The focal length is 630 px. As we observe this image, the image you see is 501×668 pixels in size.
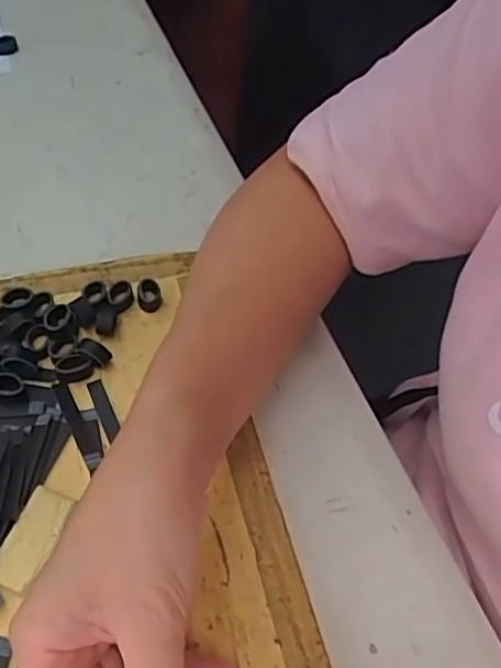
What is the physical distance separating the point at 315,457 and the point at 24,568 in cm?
16.7

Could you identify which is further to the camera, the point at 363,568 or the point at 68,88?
the point at 68,88

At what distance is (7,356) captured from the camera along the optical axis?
1.143ft

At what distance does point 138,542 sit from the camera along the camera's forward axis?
8.52 inches

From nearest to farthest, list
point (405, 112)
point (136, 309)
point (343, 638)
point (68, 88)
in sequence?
point (343, 638)
point (405, 112)
point (136, 309)
point (68, 88)

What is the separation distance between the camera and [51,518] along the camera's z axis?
11.58 inches

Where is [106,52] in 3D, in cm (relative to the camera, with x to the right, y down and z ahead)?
(-13.7, -24.9, 61.9)

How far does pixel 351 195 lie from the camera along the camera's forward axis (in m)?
0.35

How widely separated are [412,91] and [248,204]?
9.1 centimetres

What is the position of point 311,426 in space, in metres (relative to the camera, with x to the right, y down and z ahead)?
(0.033, 0.055, 0.363)

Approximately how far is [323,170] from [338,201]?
0.79 inches

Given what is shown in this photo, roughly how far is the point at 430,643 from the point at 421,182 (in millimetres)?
213

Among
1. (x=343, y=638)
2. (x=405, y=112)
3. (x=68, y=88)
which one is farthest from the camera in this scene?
(x=68, y=88)

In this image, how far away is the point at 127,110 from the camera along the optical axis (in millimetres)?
556

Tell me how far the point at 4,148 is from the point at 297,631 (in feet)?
1.42

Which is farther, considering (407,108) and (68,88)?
(68,88)

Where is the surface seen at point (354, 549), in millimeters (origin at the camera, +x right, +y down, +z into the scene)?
(52, 111, 318)

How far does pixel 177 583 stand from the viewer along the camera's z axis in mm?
215

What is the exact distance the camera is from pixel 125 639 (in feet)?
0.66

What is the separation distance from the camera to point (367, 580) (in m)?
0.31

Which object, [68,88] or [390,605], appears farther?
[68,88]

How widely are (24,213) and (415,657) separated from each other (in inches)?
15.05

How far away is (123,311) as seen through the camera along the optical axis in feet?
1.27
